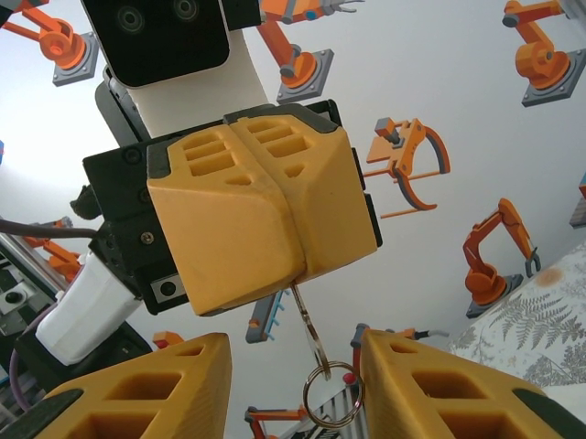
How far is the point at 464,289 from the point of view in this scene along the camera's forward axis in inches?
26.81

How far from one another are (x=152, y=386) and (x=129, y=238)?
7.3cm

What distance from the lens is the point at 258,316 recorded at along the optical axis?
710 millimetres

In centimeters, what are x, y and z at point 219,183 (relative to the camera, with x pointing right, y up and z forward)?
(-1.6, 0.7, 7.5)

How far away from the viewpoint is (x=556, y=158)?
62.8cm

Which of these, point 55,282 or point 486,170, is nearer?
point 486,170

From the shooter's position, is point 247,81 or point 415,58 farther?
point 415,58

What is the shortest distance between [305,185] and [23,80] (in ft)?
2.64

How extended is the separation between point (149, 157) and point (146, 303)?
0.07 meters

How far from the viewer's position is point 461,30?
1.951 feet

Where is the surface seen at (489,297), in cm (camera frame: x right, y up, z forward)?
(37.2, -15.0, 68.1)

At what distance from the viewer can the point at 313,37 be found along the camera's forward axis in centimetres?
61.1

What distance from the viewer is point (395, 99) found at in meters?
0.62

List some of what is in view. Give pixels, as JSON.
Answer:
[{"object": "key", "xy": [306, 322]}]

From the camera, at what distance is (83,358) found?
1.257ft

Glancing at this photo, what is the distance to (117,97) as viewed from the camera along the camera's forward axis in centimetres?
20.8

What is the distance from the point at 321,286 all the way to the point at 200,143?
2.006ft

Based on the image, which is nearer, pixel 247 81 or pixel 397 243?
pixel 247 81
